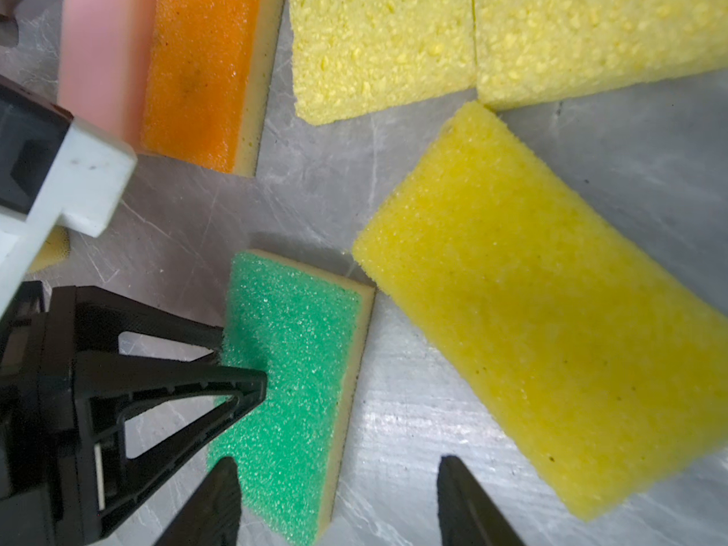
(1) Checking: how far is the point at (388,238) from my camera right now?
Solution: 5.9 inches
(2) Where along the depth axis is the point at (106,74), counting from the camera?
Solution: 7.9 inches
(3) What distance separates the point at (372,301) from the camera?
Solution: 6.8 inches
